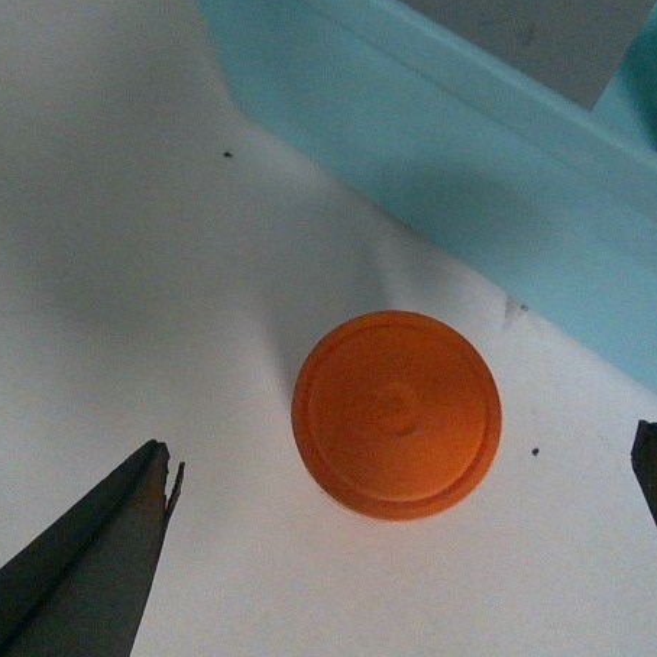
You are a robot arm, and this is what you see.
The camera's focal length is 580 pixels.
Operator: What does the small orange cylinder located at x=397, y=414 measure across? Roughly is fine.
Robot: 0.05m
